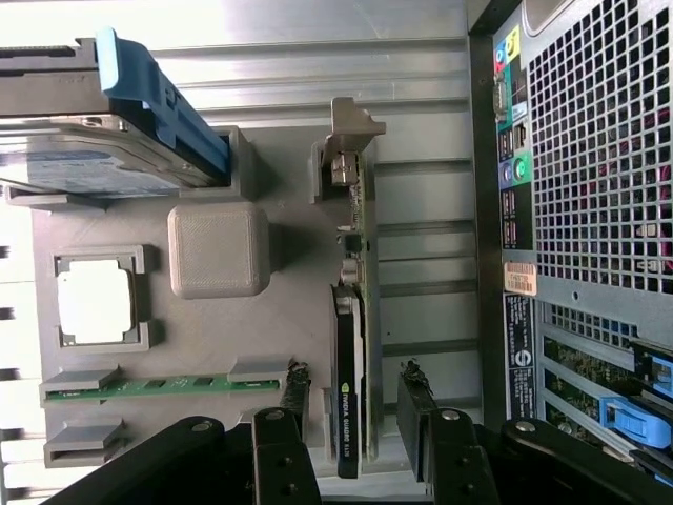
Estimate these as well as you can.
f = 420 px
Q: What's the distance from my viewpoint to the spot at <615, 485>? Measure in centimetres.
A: The spot at <615, 485> sits about 7.5cm away.
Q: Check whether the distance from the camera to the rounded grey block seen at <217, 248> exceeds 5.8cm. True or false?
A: True.
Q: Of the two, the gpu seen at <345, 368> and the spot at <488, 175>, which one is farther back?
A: The spot at <488, 175> is farther.
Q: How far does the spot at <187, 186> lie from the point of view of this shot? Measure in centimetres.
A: It's roughly 22.1cm from the lens.
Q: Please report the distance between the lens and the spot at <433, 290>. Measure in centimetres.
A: Looks like 27.5cm.
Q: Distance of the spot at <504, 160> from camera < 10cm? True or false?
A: False.
